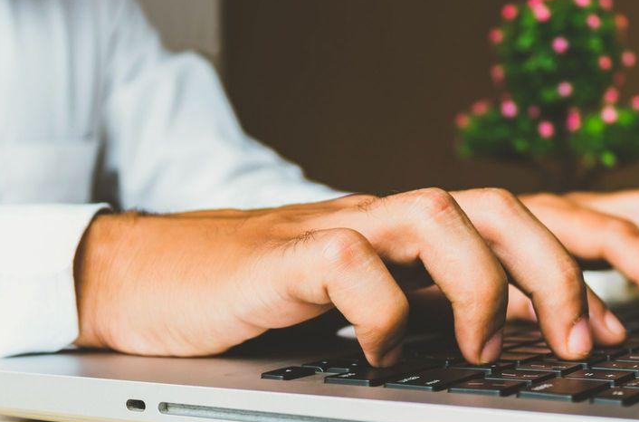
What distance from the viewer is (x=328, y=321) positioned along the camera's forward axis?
0.53 m

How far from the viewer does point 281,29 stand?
2617 millimetres

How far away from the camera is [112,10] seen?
3.60 ft

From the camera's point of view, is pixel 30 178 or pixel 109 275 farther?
pixel 30 178

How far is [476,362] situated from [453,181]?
2.07 meters

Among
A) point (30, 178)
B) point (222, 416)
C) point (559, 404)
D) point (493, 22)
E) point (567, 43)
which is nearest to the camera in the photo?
point (559, 404)

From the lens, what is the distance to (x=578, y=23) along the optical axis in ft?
4.71

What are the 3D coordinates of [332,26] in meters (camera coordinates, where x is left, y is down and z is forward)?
(-0.04, -0.52, 2.57)

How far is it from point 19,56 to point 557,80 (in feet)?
2.76

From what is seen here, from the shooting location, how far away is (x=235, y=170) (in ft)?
3.10

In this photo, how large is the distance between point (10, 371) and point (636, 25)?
6.77 feet

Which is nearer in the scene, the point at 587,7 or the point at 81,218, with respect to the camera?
the point at 81,218

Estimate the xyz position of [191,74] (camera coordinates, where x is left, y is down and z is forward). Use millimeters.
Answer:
(151, -160, 1072)

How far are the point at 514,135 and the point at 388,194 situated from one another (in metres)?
1.04

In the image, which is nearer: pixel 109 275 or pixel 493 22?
pixel 109 275

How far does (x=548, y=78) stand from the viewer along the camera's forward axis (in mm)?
1442

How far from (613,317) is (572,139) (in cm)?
97

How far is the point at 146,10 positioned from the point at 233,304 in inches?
48.0

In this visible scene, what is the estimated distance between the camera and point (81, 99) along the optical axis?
1.03 metres

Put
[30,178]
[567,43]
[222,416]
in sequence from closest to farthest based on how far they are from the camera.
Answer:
1. [222,416]
2. [30,178]
3. [567,43]

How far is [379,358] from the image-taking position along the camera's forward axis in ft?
1.33

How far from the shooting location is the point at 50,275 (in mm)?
503

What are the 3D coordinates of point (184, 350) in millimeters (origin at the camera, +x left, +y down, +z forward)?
(71, 72, 473)
